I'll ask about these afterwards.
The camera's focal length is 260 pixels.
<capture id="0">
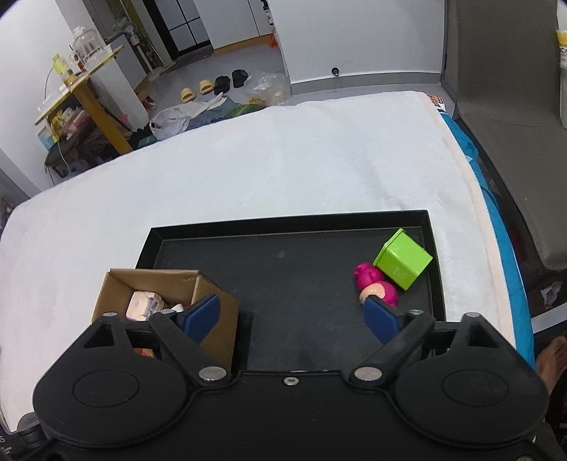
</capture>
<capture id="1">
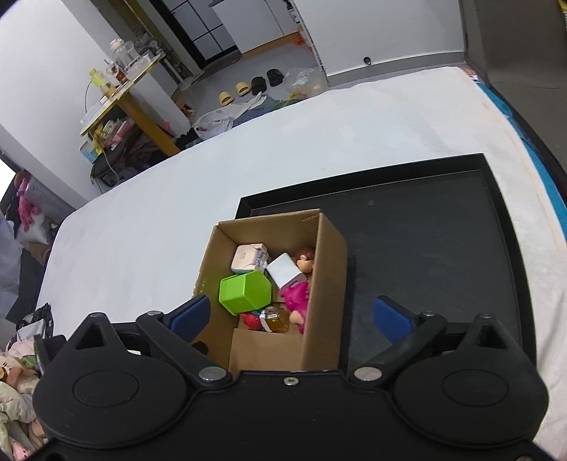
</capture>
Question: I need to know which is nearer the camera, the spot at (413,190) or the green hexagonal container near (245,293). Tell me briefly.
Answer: It's the green hexagonal container near (245,293).

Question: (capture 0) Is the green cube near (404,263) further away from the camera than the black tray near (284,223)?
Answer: no

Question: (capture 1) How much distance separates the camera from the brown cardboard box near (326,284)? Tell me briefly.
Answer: Around 25.1cm.

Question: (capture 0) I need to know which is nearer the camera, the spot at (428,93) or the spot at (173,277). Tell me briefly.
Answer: The spot at (173,277) is nearer the lens.

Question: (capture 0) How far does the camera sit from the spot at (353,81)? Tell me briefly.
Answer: I'd estimate 124.2cm.

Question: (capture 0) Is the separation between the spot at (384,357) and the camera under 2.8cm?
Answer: no

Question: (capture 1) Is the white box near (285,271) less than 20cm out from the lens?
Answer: no

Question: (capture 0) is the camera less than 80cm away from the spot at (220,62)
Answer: no

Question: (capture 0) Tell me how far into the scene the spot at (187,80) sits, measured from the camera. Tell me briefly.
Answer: Its depth is about 184.2cm.

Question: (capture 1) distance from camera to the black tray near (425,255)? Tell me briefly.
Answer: Somewhere near 30.0cm.

